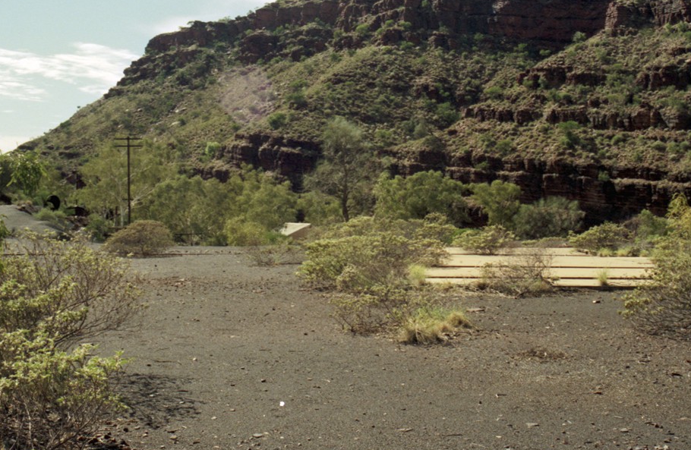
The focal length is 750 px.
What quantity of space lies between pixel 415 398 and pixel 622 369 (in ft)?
8.52

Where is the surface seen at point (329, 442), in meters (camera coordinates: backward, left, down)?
(-5.50, 0.12, 1.61)

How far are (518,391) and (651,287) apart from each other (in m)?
3.96

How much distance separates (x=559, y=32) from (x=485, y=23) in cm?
796

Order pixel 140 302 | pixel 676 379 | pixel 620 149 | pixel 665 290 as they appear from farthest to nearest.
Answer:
pixel 620 149
pixel 140 302
pixel 665 290
pixel 676 379

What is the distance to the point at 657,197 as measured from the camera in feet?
166

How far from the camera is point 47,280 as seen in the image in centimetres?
698

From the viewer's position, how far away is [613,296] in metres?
13.6

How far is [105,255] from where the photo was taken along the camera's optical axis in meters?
7.75

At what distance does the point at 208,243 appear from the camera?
34.0m

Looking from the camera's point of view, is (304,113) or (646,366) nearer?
(646,366)

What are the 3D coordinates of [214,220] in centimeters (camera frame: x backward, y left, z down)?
(-3620, 632, -22)

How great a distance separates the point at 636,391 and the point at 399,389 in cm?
224

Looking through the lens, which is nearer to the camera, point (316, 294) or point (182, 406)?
point (182, 406)

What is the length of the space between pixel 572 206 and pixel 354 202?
51.4 feet

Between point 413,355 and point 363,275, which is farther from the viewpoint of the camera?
point 363,275

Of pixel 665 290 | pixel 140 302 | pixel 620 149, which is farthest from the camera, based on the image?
pixel 620 149

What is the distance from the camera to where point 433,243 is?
1589cm

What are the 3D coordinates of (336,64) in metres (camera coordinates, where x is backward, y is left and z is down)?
(-70.67, 0.82, -15.02)

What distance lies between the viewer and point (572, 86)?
201 ft

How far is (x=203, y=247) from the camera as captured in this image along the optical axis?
2718 centimetres

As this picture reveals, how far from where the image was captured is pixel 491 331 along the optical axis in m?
10.2

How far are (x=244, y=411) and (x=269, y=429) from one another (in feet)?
1.79
